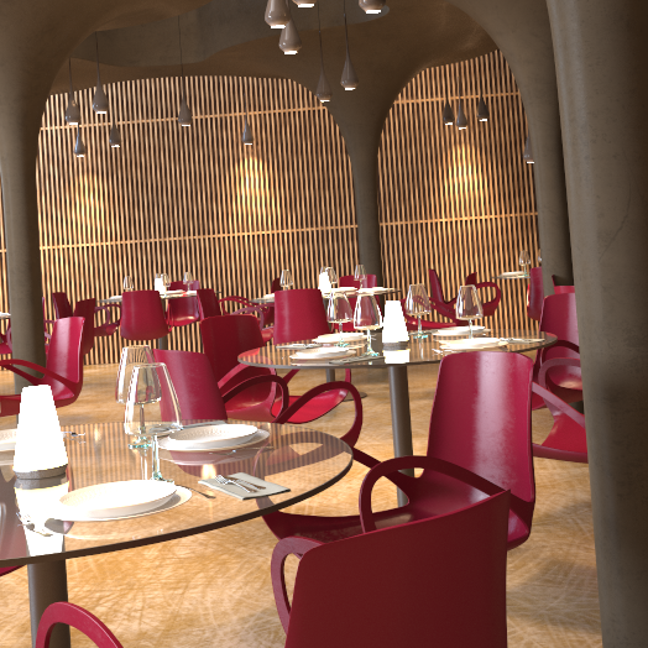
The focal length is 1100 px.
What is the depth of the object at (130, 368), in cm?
329.1
